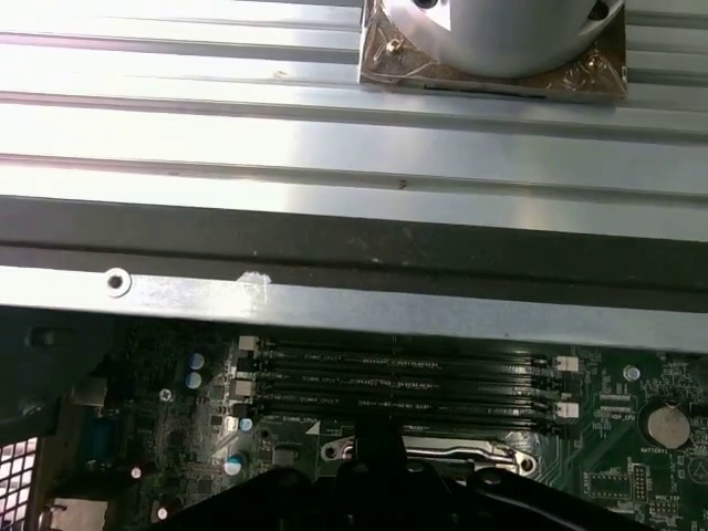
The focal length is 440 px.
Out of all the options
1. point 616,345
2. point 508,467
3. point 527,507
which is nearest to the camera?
point 616,345

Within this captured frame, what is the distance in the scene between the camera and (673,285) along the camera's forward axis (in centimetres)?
7.1

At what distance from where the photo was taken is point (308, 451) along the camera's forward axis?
0.209 m

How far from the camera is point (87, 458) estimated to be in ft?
0.653

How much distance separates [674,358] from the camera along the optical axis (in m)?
0.217

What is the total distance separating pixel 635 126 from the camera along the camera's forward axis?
0.263 metres

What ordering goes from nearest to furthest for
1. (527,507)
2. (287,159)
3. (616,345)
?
(616,345) → (527,507) → (287,159)

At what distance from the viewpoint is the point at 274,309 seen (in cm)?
7.1

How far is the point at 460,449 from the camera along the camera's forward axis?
20.7 cm

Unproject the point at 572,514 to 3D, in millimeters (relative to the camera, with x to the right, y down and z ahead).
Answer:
(48, 53, 94)

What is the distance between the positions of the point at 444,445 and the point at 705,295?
15.8 centimetres

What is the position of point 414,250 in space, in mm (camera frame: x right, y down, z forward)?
(10, -3, 72)

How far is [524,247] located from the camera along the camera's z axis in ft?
0.236

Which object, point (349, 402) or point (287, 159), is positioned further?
point (287, 159)

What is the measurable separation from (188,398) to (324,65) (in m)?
0.207

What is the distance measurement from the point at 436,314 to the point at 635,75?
0.287 m

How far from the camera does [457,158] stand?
0.854 feet

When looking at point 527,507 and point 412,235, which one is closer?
point 412,235

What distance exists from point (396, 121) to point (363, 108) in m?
0.021

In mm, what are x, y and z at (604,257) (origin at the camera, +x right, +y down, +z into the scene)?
(42, -2, 71)

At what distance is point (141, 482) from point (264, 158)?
182mm

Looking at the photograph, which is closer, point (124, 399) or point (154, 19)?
point (124, 399)

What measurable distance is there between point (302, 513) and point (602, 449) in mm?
179
